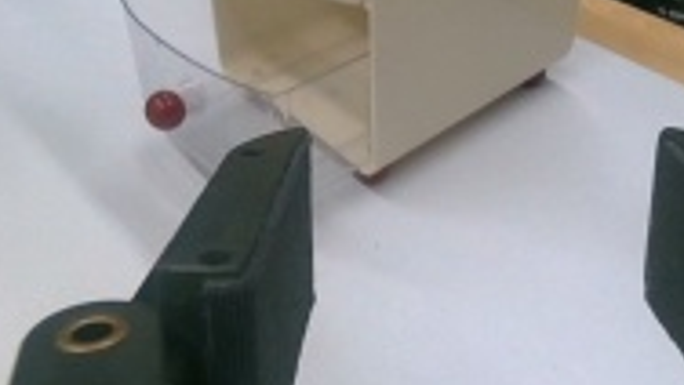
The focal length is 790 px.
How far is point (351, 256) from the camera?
351 mm

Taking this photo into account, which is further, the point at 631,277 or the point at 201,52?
the point at 201,52

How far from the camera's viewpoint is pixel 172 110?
33.8 cm

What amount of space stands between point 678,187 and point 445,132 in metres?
0.332

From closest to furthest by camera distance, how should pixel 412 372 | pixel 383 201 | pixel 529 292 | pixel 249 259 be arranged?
pixel 249 259 < pixel 412 372 < pixel 529 292 < pixel 383 201

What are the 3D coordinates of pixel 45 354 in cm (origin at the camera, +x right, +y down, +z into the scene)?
(-2.4, 1.3, 6.7)

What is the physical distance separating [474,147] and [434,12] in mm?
94

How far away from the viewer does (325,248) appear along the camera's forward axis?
0.355m

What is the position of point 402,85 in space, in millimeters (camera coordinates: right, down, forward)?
(27, -48, 348)

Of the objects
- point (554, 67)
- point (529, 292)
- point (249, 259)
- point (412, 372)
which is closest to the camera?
point (249, 259)

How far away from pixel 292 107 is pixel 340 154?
0.047m

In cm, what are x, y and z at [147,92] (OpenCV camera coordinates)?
(-9.3, -4.9, 38.6)

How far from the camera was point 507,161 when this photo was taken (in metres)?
0.399

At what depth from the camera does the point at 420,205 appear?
1.231 feet

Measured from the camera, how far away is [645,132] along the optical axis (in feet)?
1.357

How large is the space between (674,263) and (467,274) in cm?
25.3

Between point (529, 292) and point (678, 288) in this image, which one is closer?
point (678, 288)

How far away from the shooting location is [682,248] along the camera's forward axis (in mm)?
87

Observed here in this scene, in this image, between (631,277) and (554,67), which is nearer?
(631,277)

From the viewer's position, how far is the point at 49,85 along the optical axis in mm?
465

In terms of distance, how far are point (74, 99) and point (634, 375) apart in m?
0.328

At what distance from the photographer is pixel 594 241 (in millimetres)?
354
